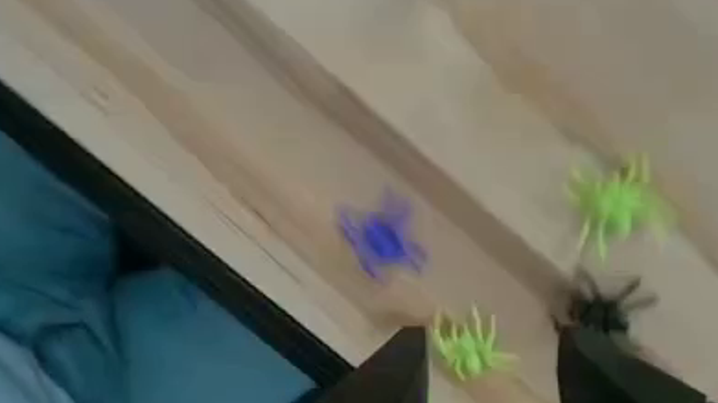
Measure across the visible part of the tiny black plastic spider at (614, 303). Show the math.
Real size ≈ 2.6 cm
Edges: (567, 300), (648, 306)
Size in pixels = √((648 - 567)² + (306 - 300)²) = 81 px
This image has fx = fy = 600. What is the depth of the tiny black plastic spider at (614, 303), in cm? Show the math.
Depth = focal length × real size / size in pixels = 600 × 2.6 / 81 = 19.3 cm
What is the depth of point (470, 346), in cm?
22.3
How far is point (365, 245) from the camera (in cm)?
21.4
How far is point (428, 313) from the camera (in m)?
0.221
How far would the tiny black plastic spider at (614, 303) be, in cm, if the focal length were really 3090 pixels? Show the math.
Depth = focal length × real size / size in pixels = 3090 × 2.6 / 81 = 99.2 cm
